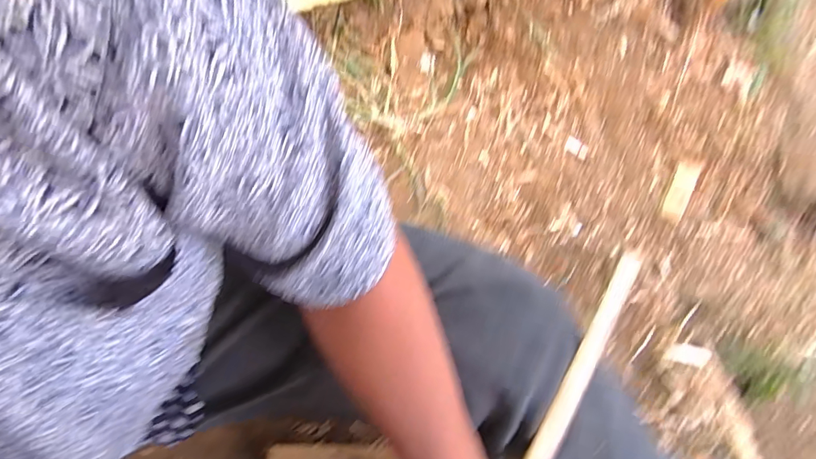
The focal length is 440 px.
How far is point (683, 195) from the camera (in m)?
0.675
